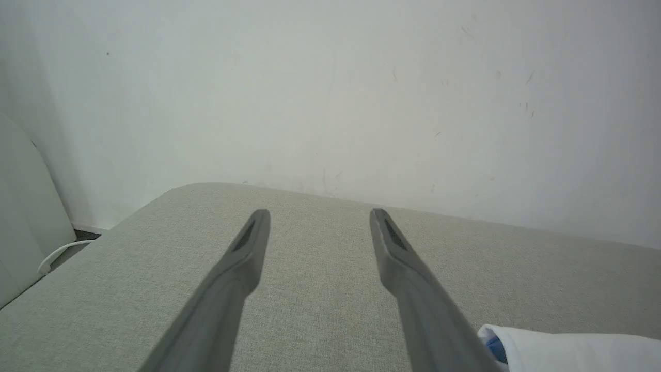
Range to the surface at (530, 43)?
17.8 in
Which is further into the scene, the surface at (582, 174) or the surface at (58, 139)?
the surface at (58, 139)
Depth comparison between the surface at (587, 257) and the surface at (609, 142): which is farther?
the surface at (609, 142)
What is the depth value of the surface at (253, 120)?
22.9 in
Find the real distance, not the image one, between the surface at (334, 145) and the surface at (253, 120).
7.7 in
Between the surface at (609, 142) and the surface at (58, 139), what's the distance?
53.1 in
